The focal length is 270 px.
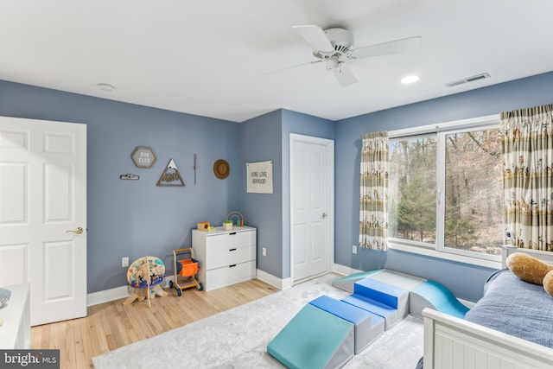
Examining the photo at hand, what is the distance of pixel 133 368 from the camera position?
2.07 metres

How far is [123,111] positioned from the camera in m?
3.38

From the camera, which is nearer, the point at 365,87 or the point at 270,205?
the point at 365,87

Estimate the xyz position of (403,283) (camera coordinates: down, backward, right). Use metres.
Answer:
(1.16, -3.16, 1.51)

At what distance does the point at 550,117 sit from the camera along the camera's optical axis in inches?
95.3

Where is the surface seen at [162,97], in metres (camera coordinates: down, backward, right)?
(-1.04, -3.19, -1.36)

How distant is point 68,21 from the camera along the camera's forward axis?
1724 millimetres

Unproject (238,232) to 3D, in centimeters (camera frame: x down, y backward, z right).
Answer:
(69, -388, -56)

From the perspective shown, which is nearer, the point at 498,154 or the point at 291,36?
the point at 291,36

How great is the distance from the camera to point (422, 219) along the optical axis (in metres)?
3.45

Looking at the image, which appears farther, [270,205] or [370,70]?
[270,205]

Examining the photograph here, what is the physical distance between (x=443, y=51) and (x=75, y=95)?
372 cm

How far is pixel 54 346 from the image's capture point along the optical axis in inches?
91.3

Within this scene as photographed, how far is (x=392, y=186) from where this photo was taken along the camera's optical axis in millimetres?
3750

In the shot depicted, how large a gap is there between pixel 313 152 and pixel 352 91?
49.2 inches

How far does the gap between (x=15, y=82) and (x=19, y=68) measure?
48 cm

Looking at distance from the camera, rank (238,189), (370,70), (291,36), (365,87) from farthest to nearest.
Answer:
(238,189), (365,87), (370,70), (291,36)

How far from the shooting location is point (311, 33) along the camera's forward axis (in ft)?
5.00

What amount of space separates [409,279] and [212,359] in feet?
7.93

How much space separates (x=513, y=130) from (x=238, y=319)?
3346 mm

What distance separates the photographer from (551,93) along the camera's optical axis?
246 cm

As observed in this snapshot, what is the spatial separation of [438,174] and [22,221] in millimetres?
4531

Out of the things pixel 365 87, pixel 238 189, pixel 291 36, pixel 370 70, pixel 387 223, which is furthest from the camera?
pixel 238 189
